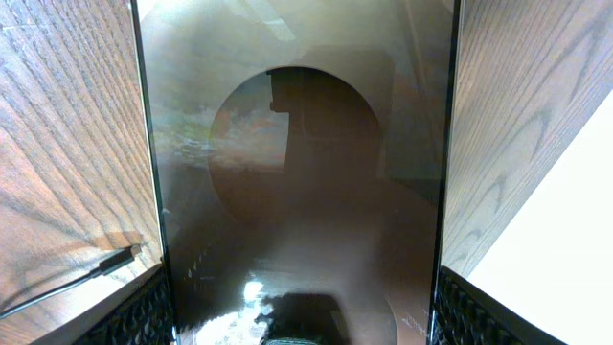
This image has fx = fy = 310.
**camera to the surface at (34, 217) distance pls
(in cm)**
approx. 19.5 centimeters

**please estimate depth for the surface at (37, 321)
(in cm)**
approx. 26.8 centimeters

**Estimate the distance that separates the surface at (34, 217) and the surface at (79, 107). (in cm)**
approx. 9.0 centimeters

**i need the depth for the surface at (530, 77)
(in cm)**
approx. 27.6 centimeters

**From where this photo was taken, how far away is the surface at (512, 256) (cm)?**
approx. 57.4 centimeters

